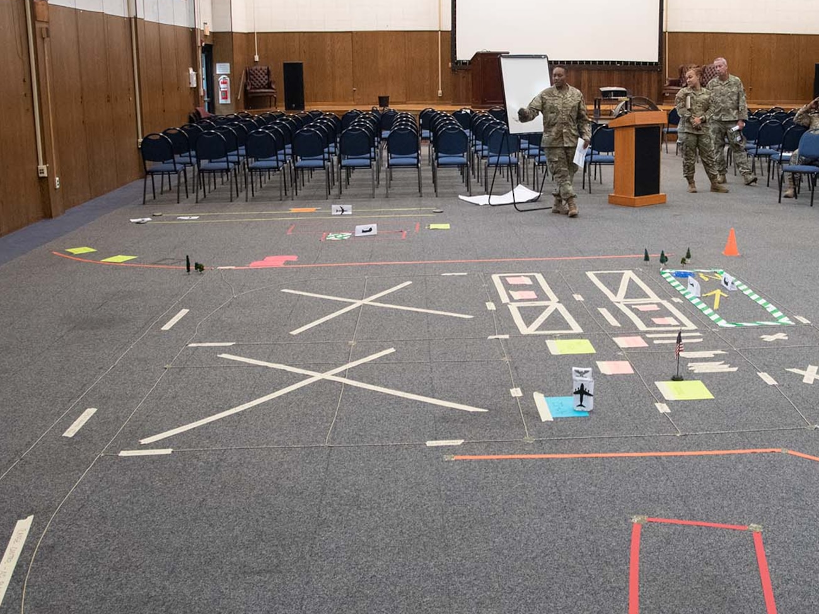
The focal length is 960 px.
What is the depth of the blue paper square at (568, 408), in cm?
494.5
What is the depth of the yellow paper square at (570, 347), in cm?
600.0
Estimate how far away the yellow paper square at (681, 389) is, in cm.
522.7
